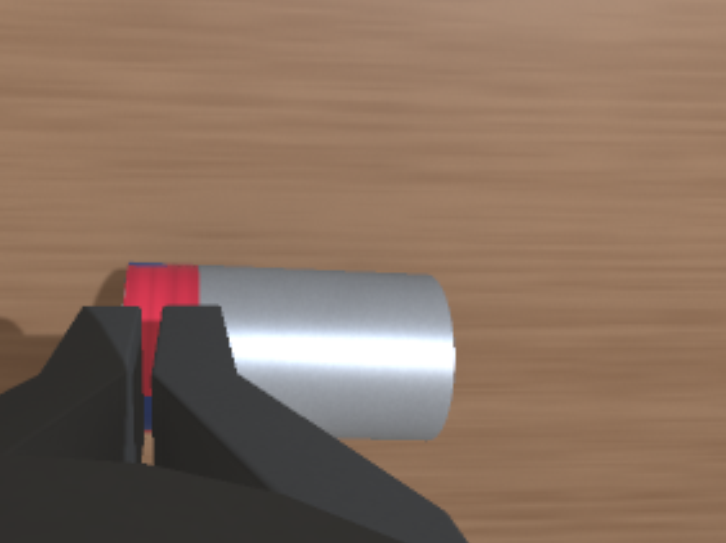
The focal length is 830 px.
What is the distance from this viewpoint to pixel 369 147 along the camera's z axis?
0.172m

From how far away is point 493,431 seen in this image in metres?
0.204

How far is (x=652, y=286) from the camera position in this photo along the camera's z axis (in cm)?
19.9

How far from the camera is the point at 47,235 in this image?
0.164m

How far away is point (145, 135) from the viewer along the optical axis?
161 millimetres

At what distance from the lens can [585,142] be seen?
0.182 m

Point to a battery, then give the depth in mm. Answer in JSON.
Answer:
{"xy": [320, 340], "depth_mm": 152}

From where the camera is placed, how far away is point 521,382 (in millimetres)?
201

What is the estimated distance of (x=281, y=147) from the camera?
0.168 meters
